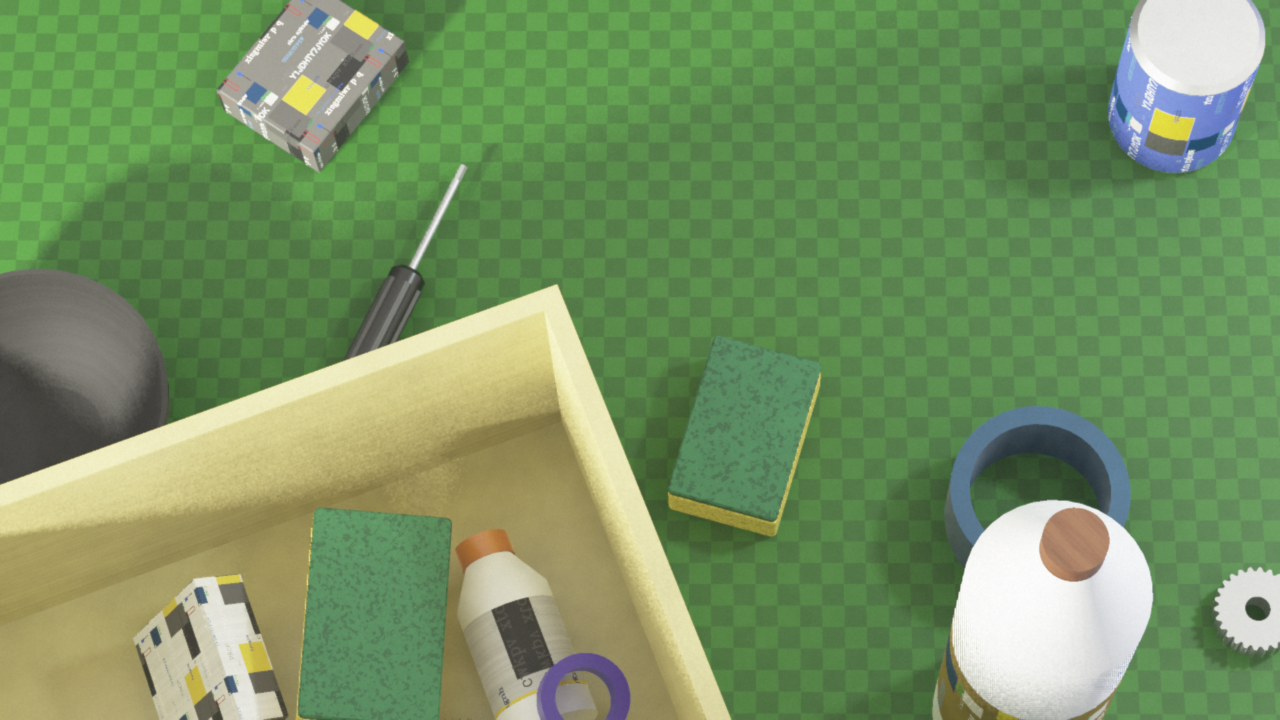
Input: camera to the point at column 460, row 405 distance pls
Output: The distance between the lens and the point at column 460, row 405 is 5.2 ft.
Input: Could you estimate how far the gear near column 1236, row 616 is from the camera?
Output: The camera sees the gear near column 1236, row 616 at a depth of 5.3 ft.
Input: I'd like to know the distance between the gear near column 1236, row 616 and the box near column 313, row 77.
Output: The straight-line distance between the gear near column 1236, row 616 and the box near column 313, row 77 is 2.0 ft.
